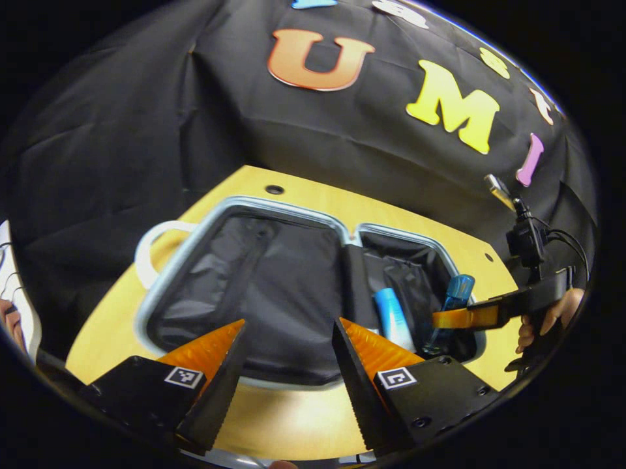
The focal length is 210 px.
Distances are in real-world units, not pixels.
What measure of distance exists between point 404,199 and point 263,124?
51.4 cm

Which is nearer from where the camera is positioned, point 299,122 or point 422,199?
point 299,122

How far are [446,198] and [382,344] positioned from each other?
27.60 inches

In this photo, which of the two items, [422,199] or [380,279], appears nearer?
[380,279]

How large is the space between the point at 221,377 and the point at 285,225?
0.891 ft

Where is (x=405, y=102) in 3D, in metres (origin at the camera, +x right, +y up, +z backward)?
(0.277, 0.429, -0.434)

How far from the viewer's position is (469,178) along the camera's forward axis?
0.546 meters

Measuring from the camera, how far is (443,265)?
345mm

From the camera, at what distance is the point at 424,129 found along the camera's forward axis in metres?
0.475

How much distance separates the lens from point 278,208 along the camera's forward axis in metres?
0.331

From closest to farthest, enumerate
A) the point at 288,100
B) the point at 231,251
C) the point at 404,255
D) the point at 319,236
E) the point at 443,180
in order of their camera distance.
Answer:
the point at 231,251 → the point at 319,236 → the point at 404,255 → the point at 288,100 → the point at 443,180

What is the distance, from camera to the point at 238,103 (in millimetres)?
453

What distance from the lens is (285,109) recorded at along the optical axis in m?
0.474

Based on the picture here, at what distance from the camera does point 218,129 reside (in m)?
0.499

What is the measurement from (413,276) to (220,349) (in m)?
0.366

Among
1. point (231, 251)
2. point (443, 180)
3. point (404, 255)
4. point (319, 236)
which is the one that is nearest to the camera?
point (231, 251)

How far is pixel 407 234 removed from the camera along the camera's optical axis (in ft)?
1.219

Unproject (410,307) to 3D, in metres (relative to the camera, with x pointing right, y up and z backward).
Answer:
(0.161, -0.132, -0.292)

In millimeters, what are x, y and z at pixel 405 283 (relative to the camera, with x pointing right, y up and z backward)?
(169, -98, -337)

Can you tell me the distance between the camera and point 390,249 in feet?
1.248

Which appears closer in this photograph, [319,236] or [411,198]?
[319,236]

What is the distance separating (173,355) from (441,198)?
0.783 m

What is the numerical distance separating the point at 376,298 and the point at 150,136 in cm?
68.4
